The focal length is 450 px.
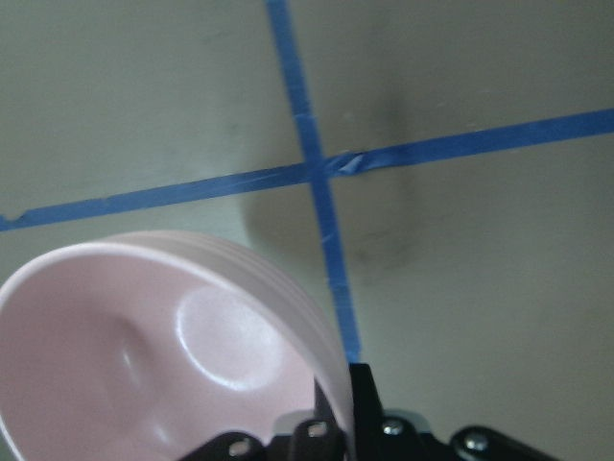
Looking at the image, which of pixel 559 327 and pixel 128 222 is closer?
pixel 559 327

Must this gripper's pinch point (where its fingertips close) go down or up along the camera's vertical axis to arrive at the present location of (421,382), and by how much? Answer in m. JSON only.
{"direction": "down", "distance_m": 0.022}

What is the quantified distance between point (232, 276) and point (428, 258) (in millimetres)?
111

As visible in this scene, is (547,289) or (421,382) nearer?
(547,289)

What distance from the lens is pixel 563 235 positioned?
197 mm

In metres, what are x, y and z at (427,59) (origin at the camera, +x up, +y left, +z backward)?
(0.072, -0.050, -0.186)

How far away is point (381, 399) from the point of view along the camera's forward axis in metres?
0.244

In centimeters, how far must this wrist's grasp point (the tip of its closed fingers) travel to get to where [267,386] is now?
4.0

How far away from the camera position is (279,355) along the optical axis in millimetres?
183

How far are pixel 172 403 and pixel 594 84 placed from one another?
219 mm

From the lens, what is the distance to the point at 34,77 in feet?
0.735

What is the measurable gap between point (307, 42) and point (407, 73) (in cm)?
4.5

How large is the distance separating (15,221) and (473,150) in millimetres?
249

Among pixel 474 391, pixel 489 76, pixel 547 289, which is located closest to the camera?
pixel 489 76

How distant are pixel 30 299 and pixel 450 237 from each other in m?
0.173

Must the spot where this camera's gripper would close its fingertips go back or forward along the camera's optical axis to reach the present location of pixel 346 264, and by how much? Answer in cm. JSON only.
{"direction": "forward", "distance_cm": 6.2}

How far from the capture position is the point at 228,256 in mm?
146

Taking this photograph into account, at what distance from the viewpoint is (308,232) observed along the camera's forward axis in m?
0.221

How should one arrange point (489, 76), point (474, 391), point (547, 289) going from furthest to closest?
point (474, 391) > point (547, 289) > point (489, 76)

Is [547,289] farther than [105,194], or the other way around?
[105,194]

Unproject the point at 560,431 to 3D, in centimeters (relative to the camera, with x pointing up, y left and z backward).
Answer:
(-10.3, -13.0, -22.8)

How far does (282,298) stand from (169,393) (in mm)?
88

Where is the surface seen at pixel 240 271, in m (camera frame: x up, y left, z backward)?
(-0.012, 0.021, -0.140)

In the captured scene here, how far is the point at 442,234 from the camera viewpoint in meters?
0.208

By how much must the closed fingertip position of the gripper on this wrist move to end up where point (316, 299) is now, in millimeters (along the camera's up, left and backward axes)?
(23, 8, -71)

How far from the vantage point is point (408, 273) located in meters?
0.217

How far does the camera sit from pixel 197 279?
0.585 feet
